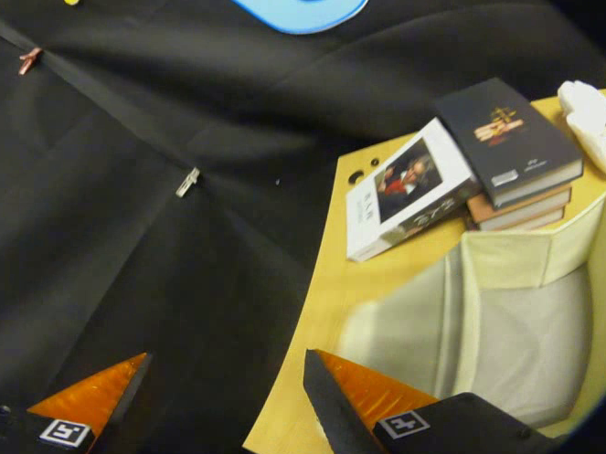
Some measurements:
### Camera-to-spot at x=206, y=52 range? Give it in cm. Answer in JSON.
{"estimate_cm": 59.9}

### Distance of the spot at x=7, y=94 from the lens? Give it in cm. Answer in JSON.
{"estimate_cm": 45.9}

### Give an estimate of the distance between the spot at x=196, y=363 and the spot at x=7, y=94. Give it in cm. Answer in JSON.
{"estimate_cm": 110.2}

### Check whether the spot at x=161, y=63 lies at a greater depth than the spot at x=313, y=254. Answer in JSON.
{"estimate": false}

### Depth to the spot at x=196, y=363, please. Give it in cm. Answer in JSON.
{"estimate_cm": 73.6}

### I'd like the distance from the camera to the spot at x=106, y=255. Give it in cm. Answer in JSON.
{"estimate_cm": 63.9}

